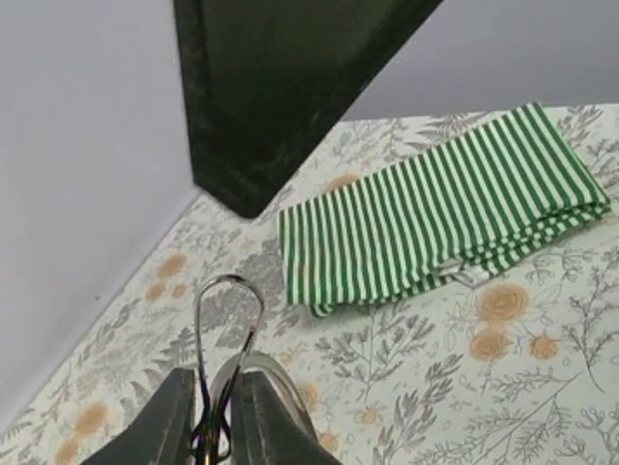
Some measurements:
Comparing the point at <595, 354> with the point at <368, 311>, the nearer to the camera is the point at <595, 354>.
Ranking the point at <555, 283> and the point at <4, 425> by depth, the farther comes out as the point at <4, 425>.
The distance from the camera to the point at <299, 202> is 30.8 in.
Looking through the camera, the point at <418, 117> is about 31.4 in away.
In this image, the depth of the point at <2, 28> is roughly 28.3 in.
